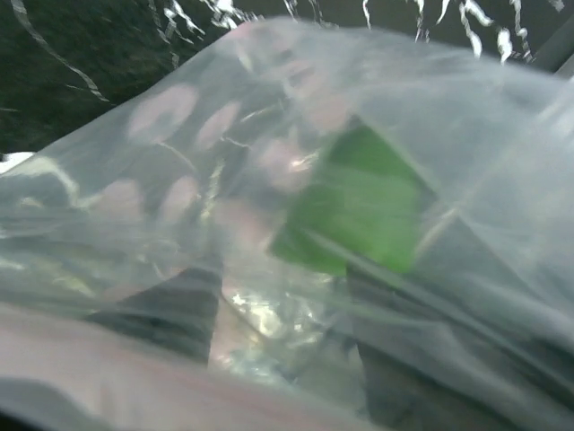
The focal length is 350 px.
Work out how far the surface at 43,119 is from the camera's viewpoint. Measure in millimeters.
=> 172
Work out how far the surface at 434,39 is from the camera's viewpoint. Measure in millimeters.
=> 243
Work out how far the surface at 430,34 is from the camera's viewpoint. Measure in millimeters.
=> 242
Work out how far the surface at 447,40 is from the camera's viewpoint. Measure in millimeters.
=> 247
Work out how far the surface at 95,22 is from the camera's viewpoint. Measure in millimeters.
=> 172
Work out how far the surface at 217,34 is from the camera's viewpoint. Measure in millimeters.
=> 193
